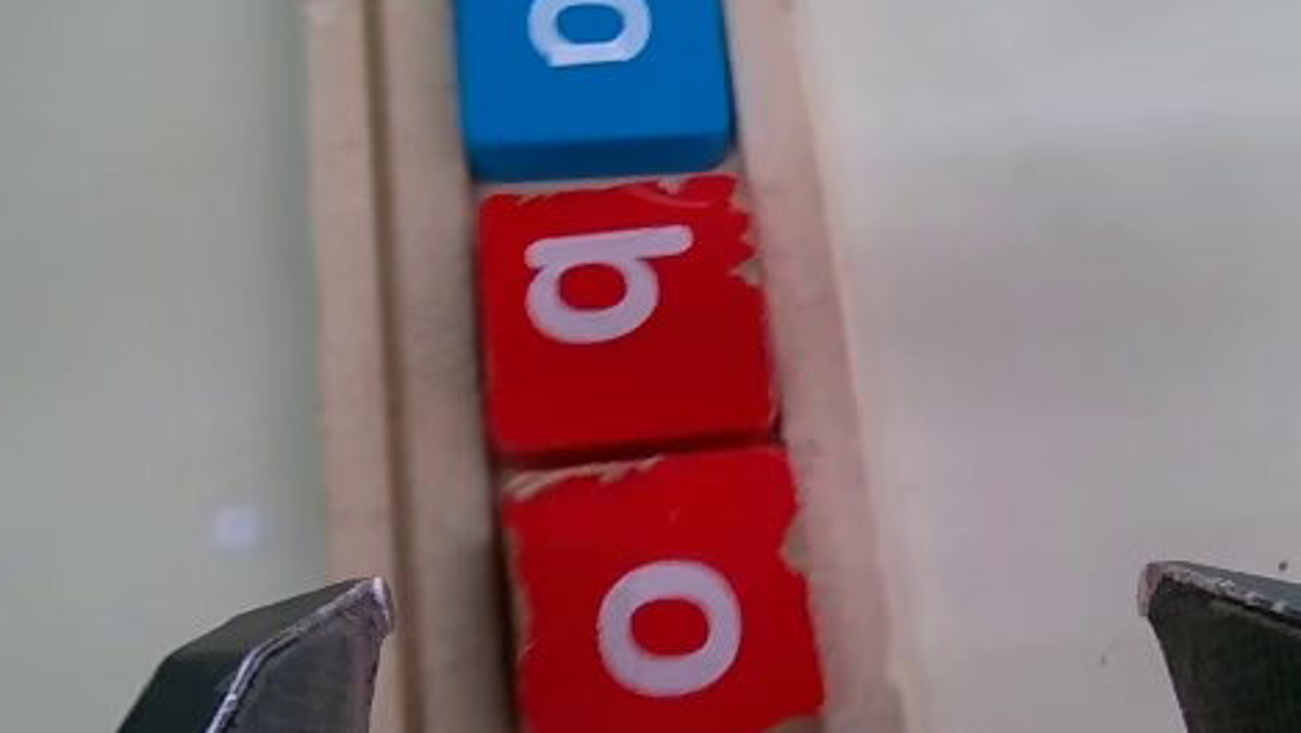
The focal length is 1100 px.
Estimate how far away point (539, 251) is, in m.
0.12
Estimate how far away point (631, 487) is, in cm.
11.1
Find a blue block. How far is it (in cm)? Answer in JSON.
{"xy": [589, 15], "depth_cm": 12.5}
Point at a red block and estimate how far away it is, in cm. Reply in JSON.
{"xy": [658, 590], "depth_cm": 10.8}
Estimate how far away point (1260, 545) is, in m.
0.12
